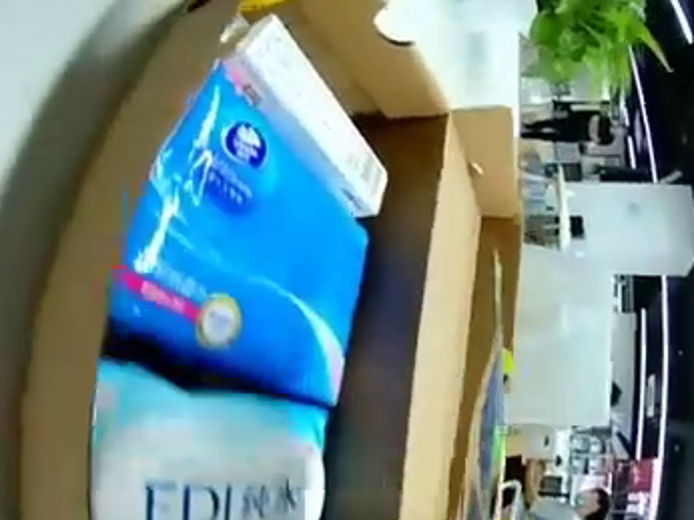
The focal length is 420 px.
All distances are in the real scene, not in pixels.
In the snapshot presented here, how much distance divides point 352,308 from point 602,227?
5606mm

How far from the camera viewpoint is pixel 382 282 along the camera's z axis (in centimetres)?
22.4

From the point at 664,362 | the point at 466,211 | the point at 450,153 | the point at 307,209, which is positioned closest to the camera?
the point at 307,209

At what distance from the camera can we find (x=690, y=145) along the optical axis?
3.970 meters

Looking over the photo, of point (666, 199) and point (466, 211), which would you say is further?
point (666, 199)

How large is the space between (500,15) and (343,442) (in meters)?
0.663

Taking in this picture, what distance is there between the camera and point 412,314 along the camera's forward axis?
21.3 centimetres

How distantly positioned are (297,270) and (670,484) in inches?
213.70

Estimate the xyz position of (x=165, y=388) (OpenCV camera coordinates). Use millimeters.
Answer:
(-61, 38, 124)

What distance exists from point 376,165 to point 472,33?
0.622 meters

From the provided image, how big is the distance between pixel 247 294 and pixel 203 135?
59 millimetres

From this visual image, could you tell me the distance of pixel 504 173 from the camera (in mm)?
308

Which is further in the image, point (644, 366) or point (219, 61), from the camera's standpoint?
point (644, 366)

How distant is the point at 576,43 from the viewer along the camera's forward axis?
52.8 cm

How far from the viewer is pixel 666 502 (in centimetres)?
321.4

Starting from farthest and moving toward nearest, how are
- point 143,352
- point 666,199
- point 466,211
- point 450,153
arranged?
point 666,199
point 466,211
point 450,153
point 143,352

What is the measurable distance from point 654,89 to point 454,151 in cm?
612.6

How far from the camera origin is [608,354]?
2.878 feet

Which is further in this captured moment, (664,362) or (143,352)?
(664,362)

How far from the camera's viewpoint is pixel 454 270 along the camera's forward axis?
0.277 meters

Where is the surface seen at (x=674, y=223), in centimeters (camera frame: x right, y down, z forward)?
(410.6, -66.6, 423.6)

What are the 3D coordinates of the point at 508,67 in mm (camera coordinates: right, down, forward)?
(397, -541, 1005)

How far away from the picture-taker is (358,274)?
22.1cm
